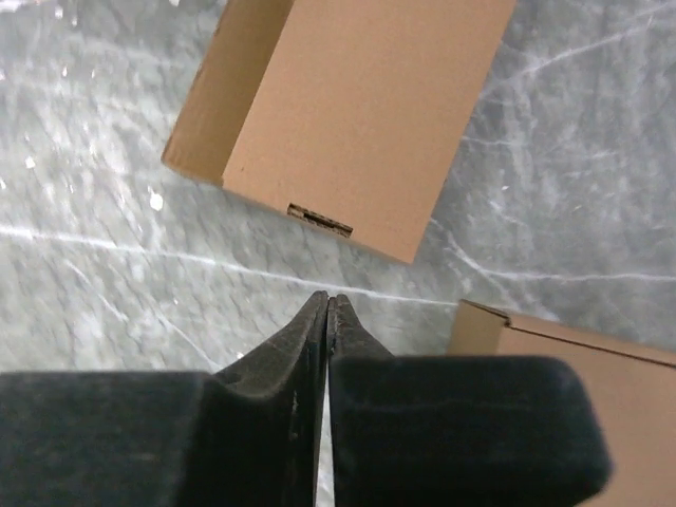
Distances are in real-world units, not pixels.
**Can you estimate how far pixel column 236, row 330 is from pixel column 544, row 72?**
23.6 cm

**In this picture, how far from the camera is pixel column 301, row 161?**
18.1 cm

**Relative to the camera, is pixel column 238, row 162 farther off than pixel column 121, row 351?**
Nope

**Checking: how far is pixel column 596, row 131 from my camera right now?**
25.1 cm

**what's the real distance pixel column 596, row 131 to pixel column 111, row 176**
28.3 cm

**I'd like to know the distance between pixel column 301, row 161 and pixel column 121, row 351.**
14.8 cm

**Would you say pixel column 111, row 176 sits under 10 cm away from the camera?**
Nope

